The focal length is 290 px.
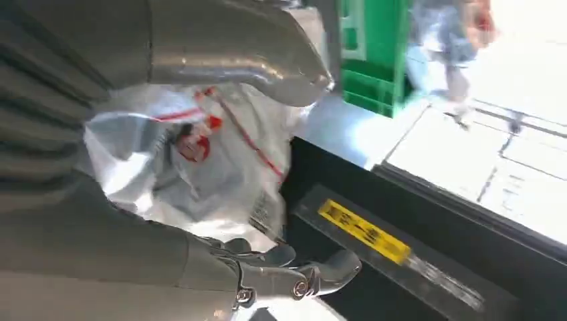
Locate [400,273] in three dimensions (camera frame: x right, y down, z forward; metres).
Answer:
(0.107, 0.103, 0.267)

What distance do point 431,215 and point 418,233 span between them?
0.02 m

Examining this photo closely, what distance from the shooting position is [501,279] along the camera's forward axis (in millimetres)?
245

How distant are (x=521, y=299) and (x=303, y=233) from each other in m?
0.19

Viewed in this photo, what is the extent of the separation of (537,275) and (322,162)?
227mm

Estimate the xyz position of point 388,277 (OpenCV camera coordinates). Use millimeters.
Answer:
(96, 107, 267)

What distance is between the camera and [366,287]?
266 millimetres

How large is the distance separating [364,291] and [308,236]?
77 millimetres

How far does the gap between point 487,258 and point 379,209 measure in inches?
4.04

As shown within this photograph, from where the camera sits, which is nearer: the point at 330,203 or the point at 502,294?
the point at 502,294

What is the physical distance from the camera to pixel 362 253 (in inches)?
11.24

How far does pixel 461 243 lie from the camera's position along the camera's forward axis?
27.0 centimetres

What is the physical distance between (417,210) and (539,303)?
11.4cm

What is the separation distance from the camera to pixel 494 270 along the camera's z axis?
25.0cm

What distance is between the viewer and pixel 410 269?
267 mm

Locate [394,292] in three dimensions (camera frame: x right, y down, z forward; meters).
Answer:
(0.099, 0.117, 0.258)

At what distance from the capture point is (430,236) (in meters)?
0.28

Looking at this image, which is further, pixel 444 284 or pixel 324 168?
pixel 324 168

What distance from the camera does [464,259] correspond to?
0.26 meters

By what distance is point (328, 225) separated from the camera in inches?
12.29

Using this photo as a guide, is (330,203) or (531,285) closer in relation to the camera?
(531,285)
